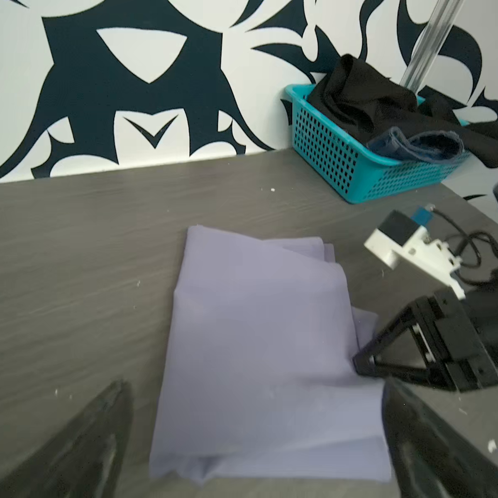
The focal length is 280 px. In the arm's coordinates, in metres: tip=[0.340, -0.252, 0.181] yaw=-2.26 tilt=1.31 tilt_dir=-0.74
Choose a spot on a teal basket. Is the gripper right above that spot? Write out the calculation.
Teal basket: pixel (363, 175)
Spot straight below the gripper: (210, 490)
Error right in the picture ≈ 0.195 m
Error up in the picture ≈ 0.347 m
Picture right, in the arm's axes = (cos(yaw), sin(yaw)) = (cos(-2.26), sin(-2.26)) = (-0.636, -0.772)
Picture up, in the arm's axes = (-sin(yaw), cos(yaw)) = (0.772, -0.636)
Move = error right * picture right + error up * picture up = 0.195 * (-0.636, -0.772) + 0.347 * (0.772, -0.636) = (0.144, -0.371) m
Target = tip + move = (0.340, -0.252) + (0.144, -0.371) = (0.484, -0.623) m
Distance to move = sqrt(0.144^2 + (-0.371)^2) = 0.398 m
Lined up (within 0.02 m)? 0.398 >= 0.02, so no
